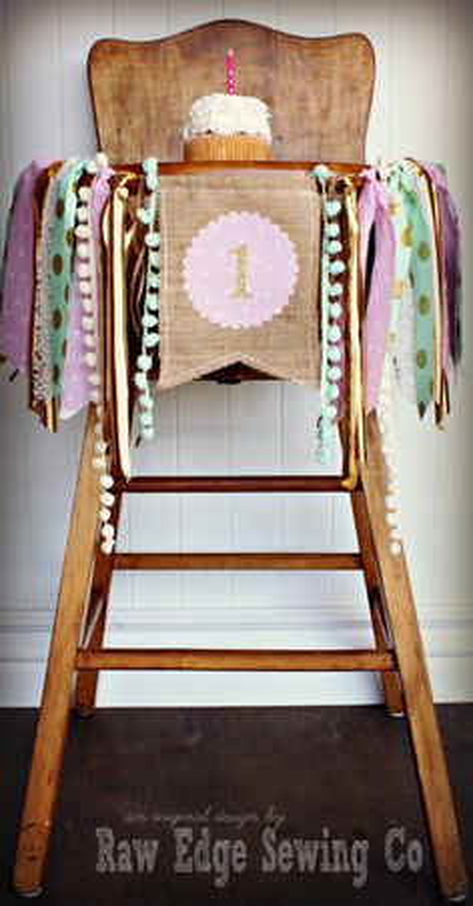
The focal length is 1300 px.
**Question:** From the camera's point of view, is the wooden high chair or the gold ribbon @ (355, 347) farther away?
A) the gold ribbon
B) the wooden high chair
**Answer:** B

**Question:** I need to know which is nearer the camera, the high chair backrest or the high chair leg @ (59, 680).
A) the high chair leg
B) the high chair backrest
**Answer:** A

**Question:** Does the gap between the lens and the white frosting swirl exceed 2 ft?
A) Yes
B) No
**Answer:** A

